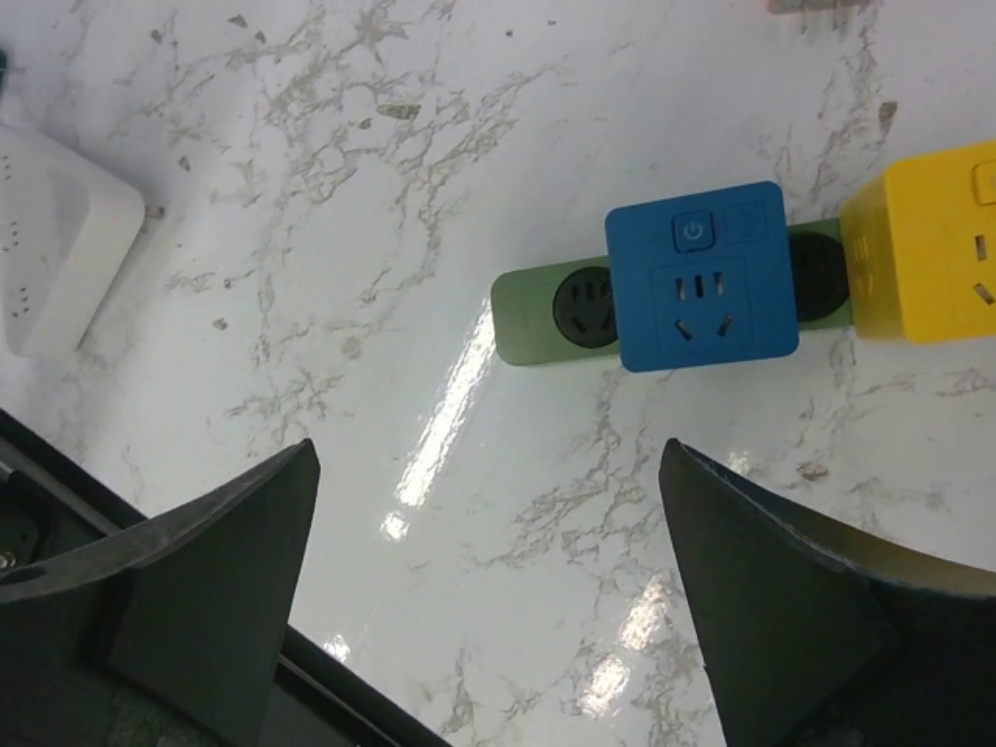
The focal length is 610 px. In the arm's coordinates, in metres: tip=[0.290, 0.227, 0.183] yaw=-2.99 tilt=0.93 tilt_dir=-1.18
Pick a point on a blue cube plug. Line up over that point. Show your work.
Blue cube plug: at (701, 263)
Going straight down, the gripper lands at: (589, 424)
Error right in the picture ≈ 0.053 m
Error up in the picture ≈ 0.060 m
Picture right, in the arm's axes = (cos(yaw), sin(yaw)) = (cos(-2.99), sin(-2.99)) = (-0.989, -0.151)
Picture up, in the arm's axes = (-sin(yaw), cos(yaw)) = (0.151, -0.989)
Move = error right × picture right + error up × picture up = 0.053 × (-0.989, -0.151) + 0.060 × (0.151, -0.989) = (-0.043, -0.067) m
Target = tip + move = (0.290, 0.227) + (-0.043, -0.067) = (0.247, 0.160) m
Distance to move = √((-0.043)² + (-0.067)²) = 0.080 m
Lined up before the move (within 0.02 m)? 0.080 ≥ 0.02, so no
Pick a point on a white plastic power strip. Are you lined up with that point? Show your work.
White plastic power strip: at (70, 217)
Going straight down, the gripper lands at: (589, 424)
Error right in the picture ≈ -0.287 m
Error up in the picture ≈ 0.119 m
Picture right, in the arm's axes = (cos(yaw), sin(yaw)) = (cos(-2.99), sin(-2.99)) = (-0.989, -0.151)
Picture up, in the arm's axes = (-sin(yaw), cos(yaw)) = (0.151, -0.989)
Move = error right × picture right + error up × picture up = -0.287 × (-0.989, -0.151) + 0.119 × (0.151, -0.989) = (0.302, -0.074) m
Target = tip + move = (0.290, 0.227) + (0.302, -0.074) = (0.592, 0.153) m
Distance to move = √(0.302² + (-0.074)²) = 0.311 m
Lined up (within 0.02 m)? 0.311 ≥ 0.02, so no
